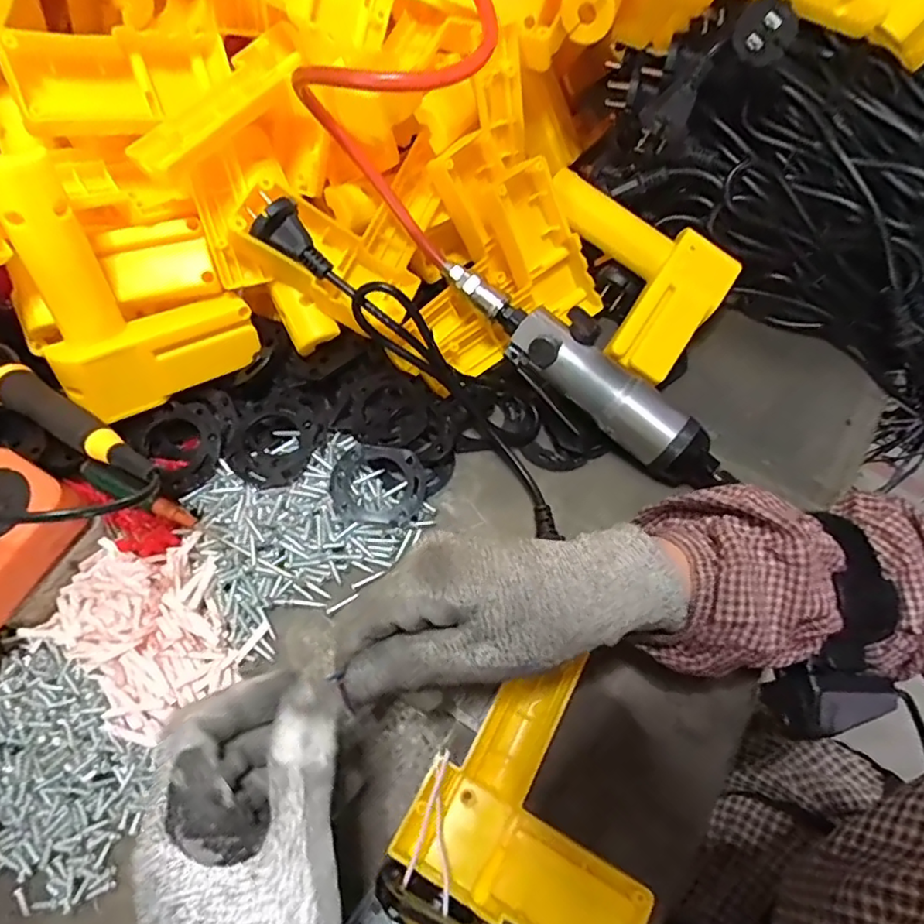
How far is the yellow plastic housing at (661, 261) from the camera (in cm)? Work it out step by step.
Edge pixels: (553, 177), (728, 293)
Actual size ~ 14.8 cm
Size in pixels = sqrt((728 - 553)**2 + (293 - 177)**2) = 210 px
Focal length ~ 600 px
Distance from the camera = focal length * actual size / size in pixels = 600 * 14.8 / 210 = 42.3 cm
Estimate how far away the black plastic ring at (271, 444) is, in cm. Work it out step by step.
Edge pixels: (226, 443), (317, 443)
Actual size ~ 5.8 cm
Size in pixels = 317 - 226 = 91 px
Distance from the camera = focal length * actual size / size in pixels = 600 * 5.8 / 91 = 38.2 cm
